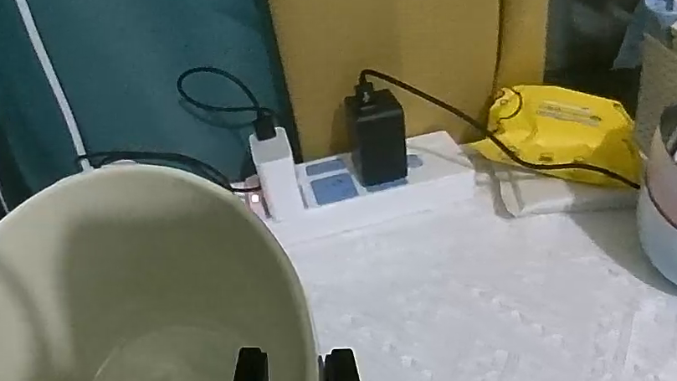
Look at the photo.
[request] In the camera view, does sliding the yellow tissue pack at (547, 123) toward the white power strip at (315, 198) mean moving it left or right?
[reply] left
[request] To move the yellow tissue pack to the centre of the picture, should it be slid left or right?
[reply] left
